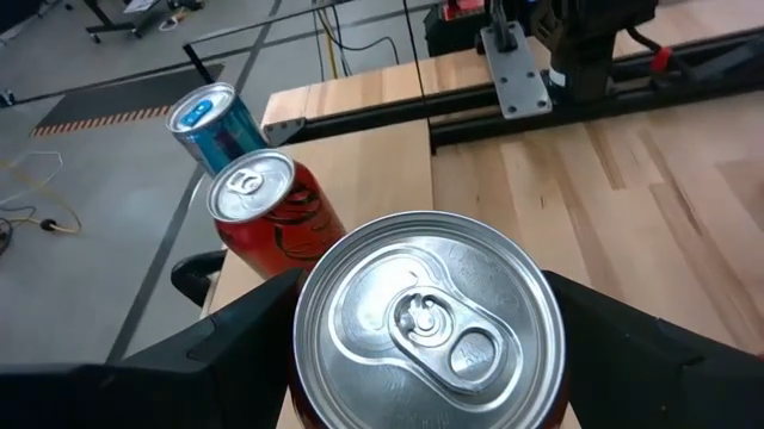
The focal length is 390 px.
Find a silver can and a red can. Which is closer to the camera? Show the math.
Silver can: pixel (431, 335), depth ≈ 7.7 cm
Red can: pixel (277, 222), depth ≈ 20.9 cm
Compare the depths: 7.7 < 20.9
Closer: silver can
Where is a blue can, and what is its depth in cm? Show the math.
Pixel: (213, 126)
Opposite edges: (186, 147), (246, 108)
Apparent span = sqrt((246 - 186)^2 + (147 - 108)^2) = 72 px
Real span ≈ 4.8 cm
Distance = focal length * real span / apparent span = 390 * 4.8 / 72 = 26.0 cm
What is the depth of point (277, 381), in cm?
8.4
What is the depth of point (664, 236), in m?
0.31
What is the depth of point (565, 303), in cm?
8.7
